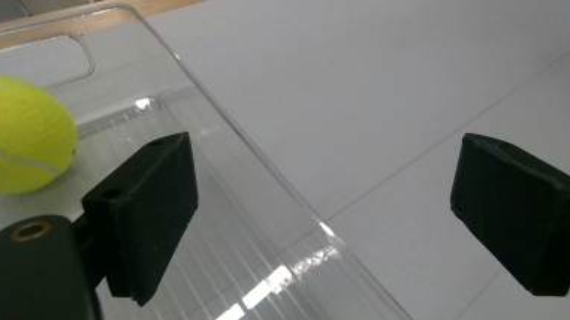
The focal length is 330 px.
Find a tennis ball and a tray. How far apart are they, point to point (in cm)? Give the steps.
Tennis ball: at (32, 130), depth ≈ 17.0 cm
Tray: at (270, 295), depth ≈ 18.0 cm
Gap across the image ≈ 15.4 cm
Depth gap = 18.0 - 17.0 = 1.0 cm
Straight-line distance = √(gap across the image² + depth gap²) = √(15.4² + 1.0²) = 15.4 cm
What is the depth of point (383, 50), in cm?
34.1
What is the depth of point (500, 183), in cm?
8.3
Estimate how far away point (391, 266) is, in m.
0.198
